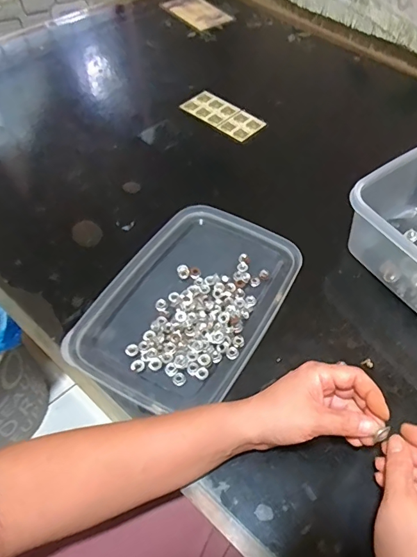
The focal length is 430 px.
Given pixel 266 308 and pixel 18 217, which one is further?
pixel 18 217

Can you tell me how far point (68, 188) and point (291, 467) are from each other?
422mm

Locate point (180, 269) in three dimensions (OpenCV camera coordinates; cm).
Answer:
(-2.8, -0.9, 48.9)

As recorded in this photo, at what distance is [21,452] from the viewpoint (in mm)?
338

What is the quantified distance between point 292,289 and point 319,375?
0.455 ft

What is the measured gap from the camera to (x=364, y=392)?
348 millimetres

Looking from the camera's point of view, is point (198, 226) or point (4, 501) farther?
point (198, 226)

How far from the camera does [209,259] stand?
0.50 m

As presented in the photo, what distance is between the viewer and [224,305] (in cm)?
46.3

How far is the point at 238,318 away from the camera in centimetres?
45.2

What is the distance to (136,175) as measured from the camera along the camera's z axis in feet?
1.96

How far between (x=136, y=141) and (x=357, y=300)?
0.38 meters

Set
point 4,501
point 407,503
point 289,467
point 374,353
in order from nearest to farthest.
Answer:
point 407,503
point 4,501
point 289,467
point 374,353

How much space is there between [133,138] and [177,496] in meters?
0.47

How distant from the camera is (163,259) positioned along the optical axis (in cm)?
50.2

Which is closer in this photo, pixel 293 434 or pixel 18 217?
pixel 293 434

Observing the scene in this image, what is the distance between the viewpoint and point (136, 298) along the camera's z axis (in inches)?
18.66

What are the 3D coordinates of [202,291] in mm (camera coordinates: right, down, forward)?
(-4, 15, 475)

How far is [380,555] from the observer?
28.4cm

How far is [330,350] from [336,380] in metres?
0.09

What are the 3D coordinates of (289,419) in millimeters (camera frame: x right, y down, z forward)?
(67, 114, 340)

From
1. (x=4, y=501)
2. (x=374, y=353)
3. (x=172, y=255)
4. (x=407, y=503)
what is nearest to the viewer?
(x=407, y=503)

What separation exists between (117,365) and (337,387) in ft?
0.69
